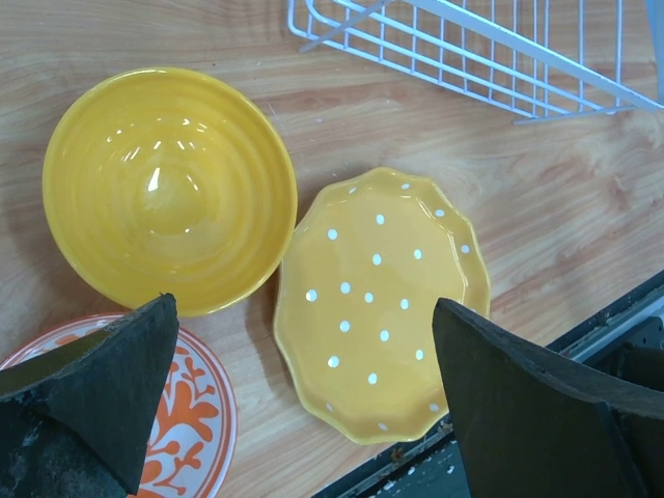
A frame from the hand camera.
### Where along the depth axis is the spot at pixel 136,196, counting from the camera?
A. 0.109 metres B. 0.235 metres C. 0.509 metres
B

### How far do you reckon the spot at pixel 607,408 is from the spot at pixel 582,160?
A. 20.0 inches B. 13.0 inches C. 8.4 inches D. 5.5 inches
A

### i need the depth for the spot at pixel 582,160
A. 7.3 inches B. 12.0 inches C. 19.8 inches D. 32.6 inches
C

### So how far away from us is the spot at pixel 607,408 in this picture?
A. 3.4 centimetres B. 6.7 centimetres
B

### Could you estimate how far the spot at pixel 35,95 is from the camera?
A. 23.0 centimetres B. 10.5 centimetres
A

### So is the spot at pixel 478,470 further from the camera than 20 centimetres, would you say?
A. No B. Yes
A

